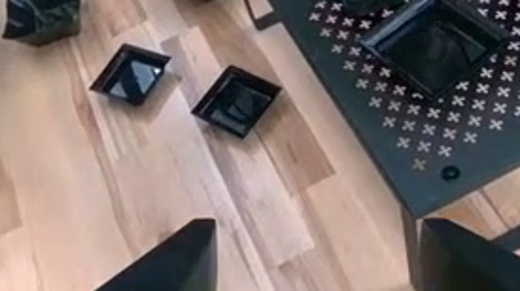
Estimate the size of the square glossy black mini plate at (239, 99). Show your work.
True span: about 5.8 cm
Edges: (217, 126), (256, 77)
Span in pixels = sqrt((256 - 217)^2 + (126 - 77)^2) = 63 px
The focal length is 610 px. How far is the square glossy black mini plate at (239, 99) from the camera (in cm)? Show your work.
Depth = focal length * true span / span in pixels = 610 * 5.8 / 63 = 56.2 cm
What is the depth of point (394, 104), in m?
0.353
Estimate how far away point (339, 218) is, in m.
0.490
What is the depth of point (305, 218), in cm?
49.7
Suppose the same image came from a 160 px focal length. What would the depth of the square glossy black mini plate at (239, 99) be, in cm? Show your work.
Depth = focal length * true span / span in pixels = 160 * 5.8 / 63 = 14.7 cm
